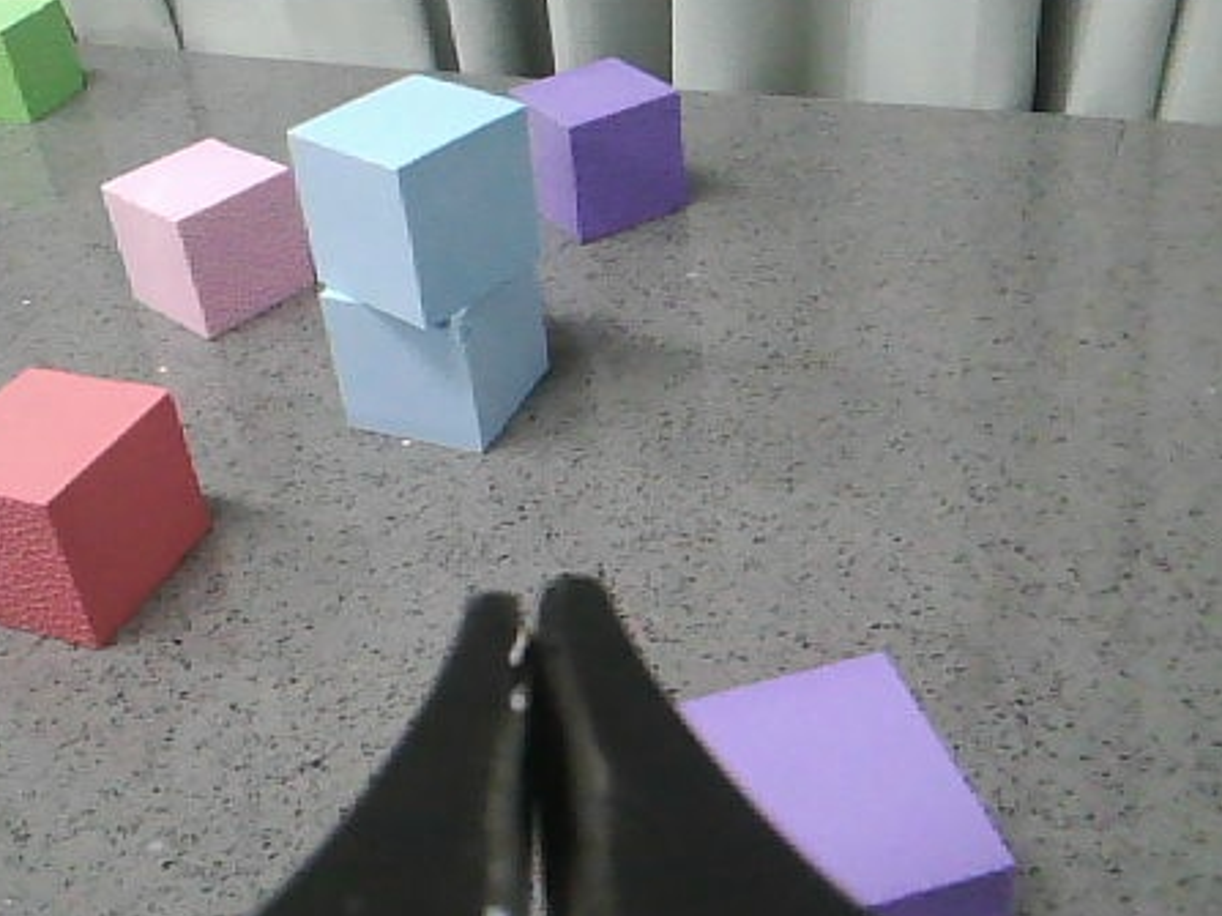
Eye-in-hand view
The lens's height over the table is 30 centimeters.
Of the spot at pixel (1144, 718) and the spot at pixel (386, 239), the spot at pixel (1144, 718) is lower.
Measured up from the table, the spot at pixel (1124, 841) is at 0 centimeters.
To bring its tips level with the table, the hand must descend 21 centimeters.
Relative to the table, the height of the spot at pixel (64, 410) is 6 centimeters.
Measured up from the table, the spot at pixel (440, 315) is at 6 centimeters.
